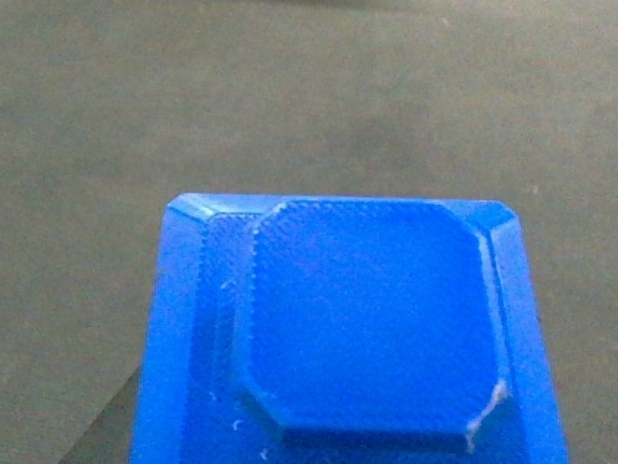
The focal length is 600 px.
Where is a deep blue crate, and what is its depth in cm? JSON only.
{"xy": [349, 407], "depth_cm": 5.8}
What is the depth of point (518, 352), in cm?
6.3
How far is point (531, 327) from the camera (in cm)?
6.4
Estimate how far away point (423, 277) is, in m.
0.066
